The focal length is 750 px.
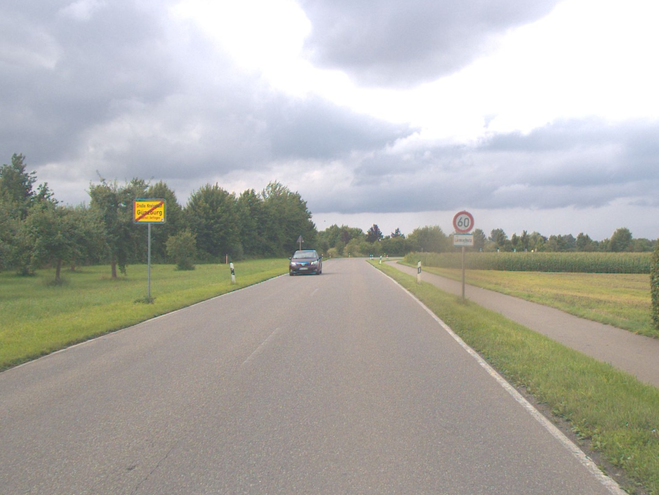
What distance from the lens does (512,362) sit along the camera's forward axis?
31.6ft

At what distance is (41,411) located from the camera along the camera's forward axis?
721cm

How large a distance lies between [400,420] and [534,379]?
240 cm

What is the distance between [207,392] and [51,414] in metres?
1.54

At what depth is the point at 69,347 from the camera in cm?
1200

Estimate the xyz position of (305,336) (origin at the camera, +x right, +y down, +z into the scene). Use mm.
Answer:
(-405, 1418, 12558)

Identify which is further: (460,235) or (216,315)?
(460,235)

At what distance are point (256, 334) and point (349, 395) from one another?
5492mm

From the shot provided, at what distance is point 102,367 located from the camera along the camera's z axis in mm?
9845

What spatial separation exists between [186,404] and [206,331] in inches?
253

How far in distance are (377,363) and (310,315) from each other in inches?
268

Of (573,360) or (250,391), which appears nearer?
(250,391)

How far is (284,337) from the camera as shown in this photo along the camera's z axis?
41.3 feet

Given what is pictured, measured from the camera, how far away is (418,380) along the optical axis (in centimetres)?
864

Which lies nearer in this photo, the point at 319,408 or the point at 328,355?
the point at 319,408

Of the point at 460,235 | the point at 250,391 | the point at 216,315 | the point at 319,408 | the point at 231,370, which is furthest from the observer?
the point at 460,235

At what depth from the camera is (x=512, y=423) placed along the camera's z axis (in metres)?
6.55

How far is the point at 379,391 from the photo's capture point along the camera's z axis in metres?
7.94

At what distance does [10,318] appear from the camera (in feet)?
58.0

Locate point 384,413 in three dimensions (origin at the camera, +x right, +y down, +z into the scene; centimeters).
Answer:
(50, 146, 685)

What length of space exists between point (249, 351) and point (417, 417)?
15.0ft

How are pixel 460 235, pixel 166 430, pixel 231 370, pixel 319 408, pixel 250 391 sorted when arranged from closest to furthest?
1. pixel 166 430
2. pixel 319 408
3. pixel 250 391
4. pixel 231 370
5. pixel 460 235

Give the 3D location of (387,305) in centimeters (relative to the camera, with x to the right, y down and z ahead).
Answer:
(153, 144, 1950)
